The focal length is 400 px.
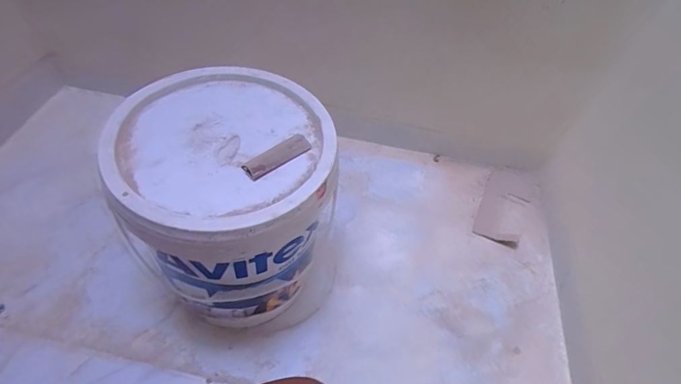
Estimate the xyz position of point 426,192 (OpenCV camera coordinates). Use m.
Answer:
(0.212, 0.001, 0.991)

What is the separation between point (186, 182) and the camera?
1.627 feet

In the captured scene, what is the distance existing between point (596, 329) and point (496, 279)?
21.7 centimetres

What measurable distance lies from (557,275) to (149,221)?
82.2 cm

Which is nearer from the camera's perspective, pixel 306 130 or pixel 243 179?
pixel 243 179

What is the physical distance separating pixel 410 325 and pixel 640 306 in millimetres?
466

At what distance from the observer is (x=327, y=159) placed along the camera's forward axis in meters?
0.533

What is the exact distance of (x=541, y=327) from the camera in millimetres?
788

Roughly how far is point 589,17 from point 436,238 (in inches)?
20.28

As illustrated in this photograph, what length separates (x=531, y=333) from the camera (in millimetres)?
778

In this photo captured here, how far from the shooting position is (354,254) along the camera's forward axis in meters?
0.849

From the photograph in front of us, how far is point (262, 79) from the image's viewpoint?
0.608 metres

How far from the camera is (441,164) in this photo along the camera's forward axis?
1.040 meters

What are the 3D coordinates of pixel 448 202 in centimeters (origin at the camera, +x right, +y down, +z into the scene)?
(26.1, 2.5, 96.7)

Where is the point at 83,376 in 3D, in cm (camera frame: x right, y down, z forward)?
(-41.2, 29.5, 64.2)

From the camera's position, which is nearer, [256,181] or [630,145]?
[256,181]

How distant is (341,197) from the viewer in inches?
35.82

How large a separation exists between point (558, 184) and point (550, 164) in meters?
0.053

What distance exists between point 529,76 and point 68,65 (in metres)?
1.031

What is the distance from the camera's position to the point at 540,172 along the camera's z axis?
0.994 meters

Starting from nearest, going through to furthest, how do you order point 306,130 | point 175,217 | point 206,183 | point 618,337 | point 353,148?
point 175,217, point 206,183, point 306,130, point 618,337, point 353,148

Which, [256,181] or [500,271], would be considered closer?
[256,181]

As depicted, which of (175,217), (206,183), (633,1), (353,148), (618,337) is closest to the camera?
(175,217)
